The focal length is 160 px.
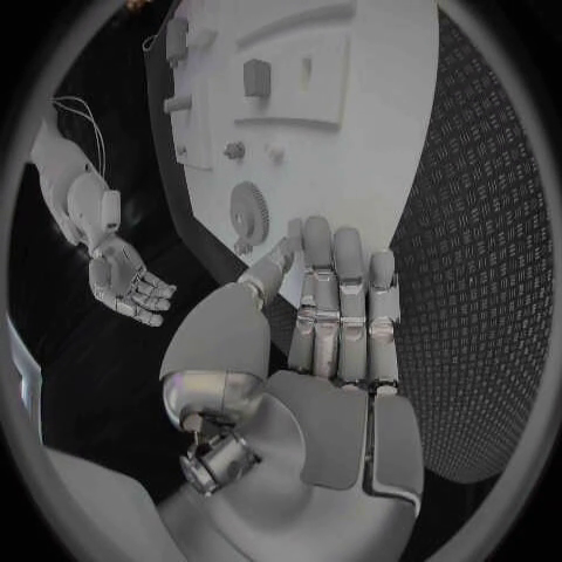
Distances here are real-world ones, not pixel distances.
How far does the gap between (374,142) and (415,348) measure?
0.452 feet

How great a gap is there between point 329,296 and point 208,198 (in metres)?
0.241

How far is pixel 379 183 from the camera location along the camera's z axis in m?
0.081

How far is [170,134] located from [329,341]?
43.9cm

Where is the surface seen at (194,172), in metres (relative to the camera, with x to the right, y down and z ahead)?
(-0.158, -0.156, 0.234)

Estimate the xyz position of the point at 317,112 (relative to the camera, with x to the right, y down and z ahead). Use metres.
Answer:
(0.022, -0.086, 0.078)

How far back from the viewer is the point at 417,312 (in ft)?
0.323

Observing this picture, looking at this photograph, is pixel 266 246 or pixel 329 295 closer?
pixel 329 295

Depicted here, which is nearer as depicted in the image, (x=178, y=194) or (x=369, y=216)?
(x=369, y=216)

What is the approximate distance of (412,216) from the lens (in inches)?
3.07

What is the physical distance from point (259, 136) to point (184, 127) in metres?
0.165

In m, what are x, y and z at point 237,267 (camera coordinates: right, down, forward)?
(-0.086, -0.020, 0.288)

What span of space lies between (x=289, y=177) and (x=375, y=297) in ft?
0.331

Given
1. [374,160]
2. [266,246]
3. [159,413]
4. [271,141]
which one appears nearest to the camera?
[374,160]

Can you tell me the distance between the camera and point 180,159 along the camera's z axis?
225 millimetres

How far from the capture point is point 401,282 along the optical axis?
3.98 inches

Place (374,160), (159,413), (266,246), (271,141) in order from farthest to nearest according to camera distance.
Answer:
(159,413) → (266,246) → (271,141) → (374,160)

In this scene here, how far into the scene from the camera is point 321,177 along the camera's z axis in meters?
0.106

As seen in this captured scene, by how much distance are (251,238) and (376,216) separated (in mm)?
135

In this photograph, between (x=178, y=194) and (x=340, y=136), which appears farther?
(x=178, y=194)

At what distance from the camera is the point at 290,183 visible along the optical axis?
0.126 m

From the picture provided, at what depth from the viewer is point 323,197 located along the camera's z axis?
0.113 metres

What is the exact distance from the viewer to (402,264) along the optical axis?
9.6 centimetres
